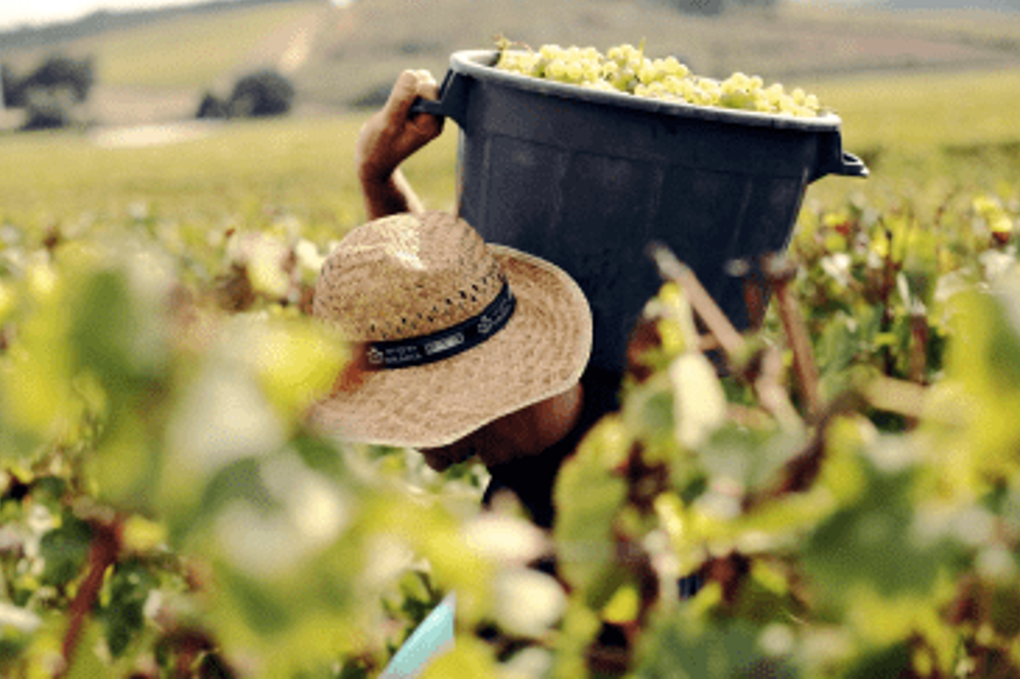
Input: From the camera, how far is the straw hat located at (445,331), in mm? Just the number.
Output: 1299
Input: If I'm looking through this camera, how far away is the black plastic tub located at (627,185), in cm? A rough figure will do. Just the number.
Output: 130
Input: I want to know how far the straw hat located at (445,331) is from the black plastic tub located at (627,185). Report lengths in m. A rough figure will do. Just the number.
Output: 0.27
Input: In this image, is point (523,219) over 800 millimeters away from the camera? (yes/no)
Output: yes
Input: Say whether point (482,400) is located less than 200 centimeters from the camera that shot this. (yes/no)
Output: yes
